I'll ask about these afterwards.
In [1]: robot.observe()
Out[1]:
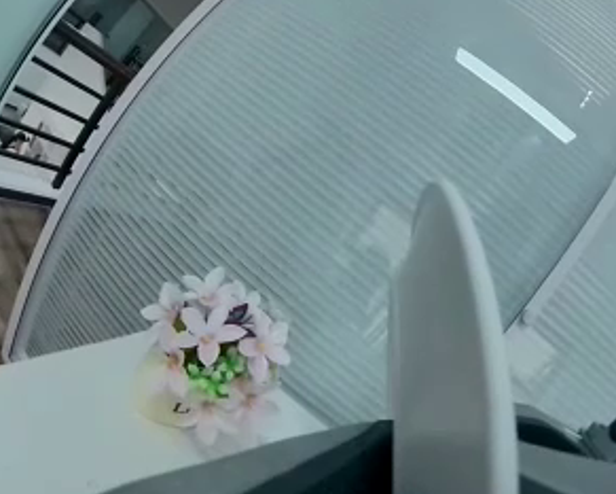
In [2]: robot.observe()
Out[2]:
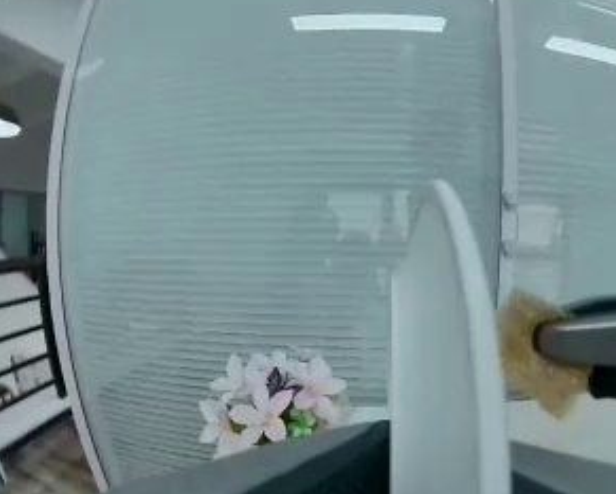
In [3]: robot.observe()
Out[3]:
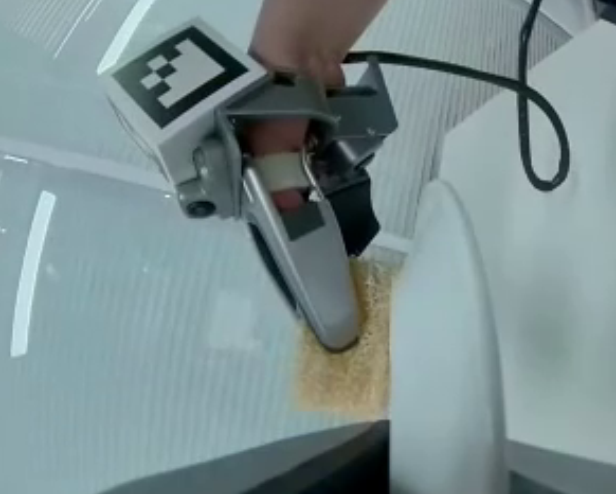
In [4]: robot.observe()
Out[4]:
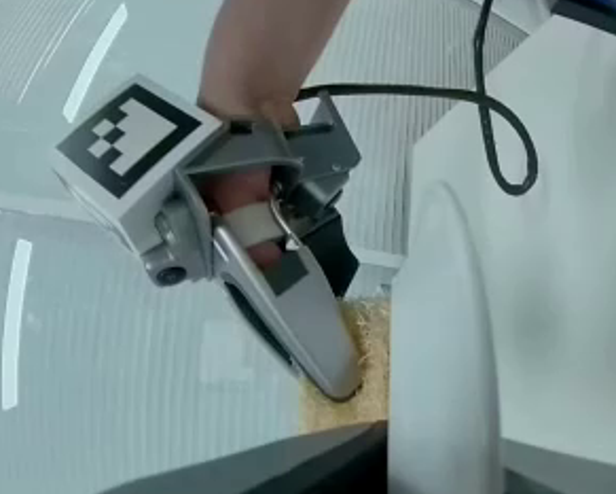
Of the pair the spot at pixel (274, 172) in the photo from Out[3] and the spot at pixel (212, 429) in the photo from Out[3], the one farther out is the spot at pixel (212, 429) in the photo from Out[3].
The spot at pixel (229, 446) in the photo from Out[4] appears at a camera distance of 57.5 centimeters.
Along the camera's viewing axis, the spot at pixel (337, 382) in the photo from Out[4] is 14.9 centimeters out.
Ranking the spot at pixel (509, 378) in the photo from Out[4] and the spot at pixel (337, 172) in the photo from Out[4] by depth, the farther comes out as the spot at pixel (509, 378) in the photo from Out[4].
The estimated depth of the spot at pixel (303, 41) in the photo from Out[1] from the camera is 71.9 centimeters.
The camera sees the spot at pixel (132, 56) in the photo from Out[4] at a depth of 71.0 centimeters.
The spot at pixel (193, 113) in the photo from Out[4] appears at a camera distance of 14.6 centimeters.
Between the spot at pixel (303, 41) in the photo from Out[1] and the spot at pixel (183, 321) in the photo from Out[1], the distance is 69.3 centimeters.
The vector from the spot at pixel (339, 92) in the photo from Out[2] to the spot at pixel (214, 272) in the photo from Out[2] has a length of 45.8 centimeters.
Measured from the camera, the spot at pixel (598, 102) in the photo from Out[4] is 25.0 centimeters away.
